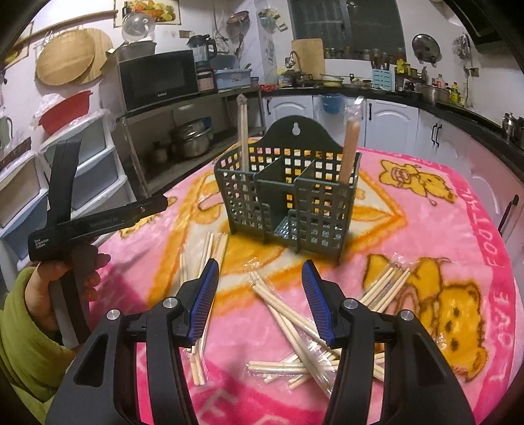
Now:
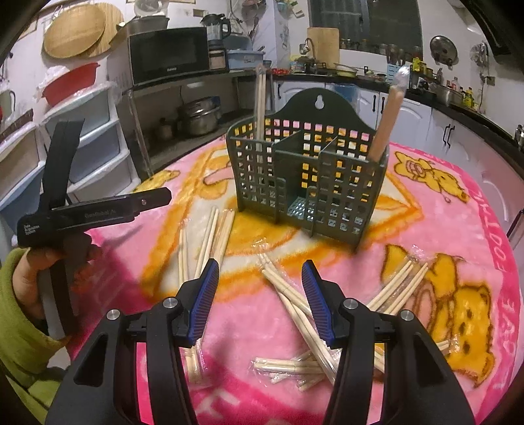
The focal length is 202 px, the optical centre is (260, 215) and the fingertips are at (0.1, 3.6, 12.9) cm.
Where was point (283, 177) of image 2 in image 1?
[267, 202]
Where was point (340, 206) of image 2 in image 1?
[319, 224]
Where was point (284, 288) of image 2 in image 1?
[272, 301]
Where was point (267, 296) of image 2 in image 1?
[258, 309]
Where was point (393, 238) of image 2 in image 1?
[375, 248]
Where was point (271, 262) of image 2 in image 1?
[261, 278]
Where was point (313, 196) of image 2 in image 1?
[294, 218]
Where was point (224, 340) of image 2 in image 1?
[223, 347]
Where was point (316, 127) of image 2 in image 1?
[295, 152]
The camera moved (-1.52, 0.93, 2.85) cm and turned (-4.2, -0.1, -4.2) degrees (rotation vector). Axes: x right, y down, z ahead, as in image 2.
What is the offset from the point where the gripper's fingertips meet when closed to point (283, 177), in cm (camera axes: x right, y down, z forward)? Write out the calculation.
In image 1: (267, 202)
Lens distortion: too large to triangulate
Depth ≈ 22.0 cm
Right of the camera = (x - centre x) * depth / focal length = (283 - 260) * 22.0 / 202 = 2.5 cm
Down from the camera = (y - centre y) * depth / focal length = (177 - 215) * 22.0 / 202 = -4.1 cm
Offset = (right, down, depth) - fingertips = (2.5, -4.1, 22.0) - (0.1, 3.6, 12.9) = (2.4, -7.7, 9.1) cm
Between the fingers? no
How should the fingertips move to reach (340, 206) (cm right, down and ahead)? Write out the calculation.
In image 1: (319, 224)
Lens distortion: too large to triangulate
Depth ≈ 19.5 cm
Right of the camera ≈ 8.2 cm
Down from the camera ≈ -0.9 cm
Offset = (right, down, depth) - fingertips = (8.2, -0.9, 19.5) - (0.1, 3.6, 12.9) = (8.1, -4.5, 6.6) cm
Between the fingers? no
